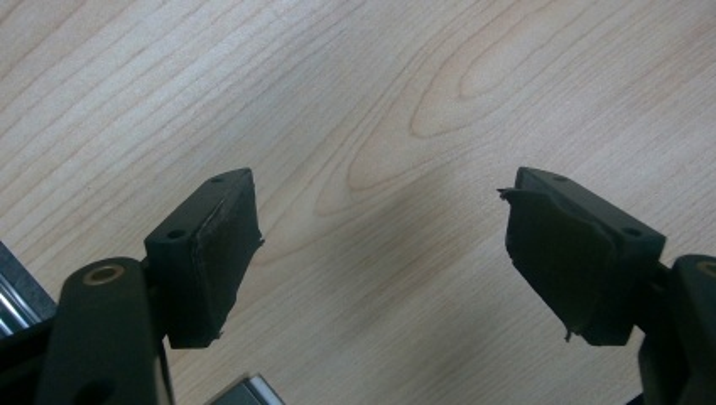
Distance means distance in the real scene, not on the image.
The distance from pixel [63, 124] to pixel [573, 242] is 6.9 inches.
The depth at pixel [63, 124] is 5.5 inches.
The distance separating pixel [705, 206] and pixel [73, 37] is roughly 9.6 inches.
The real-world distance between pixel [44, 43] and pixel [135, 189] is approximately 2.5 inches.
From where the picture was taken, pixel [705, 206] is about 5.3 inches away.
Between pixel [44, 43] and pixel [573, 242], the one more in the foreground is pixel [573, 242].
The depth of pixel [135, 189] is 5.5 inches.
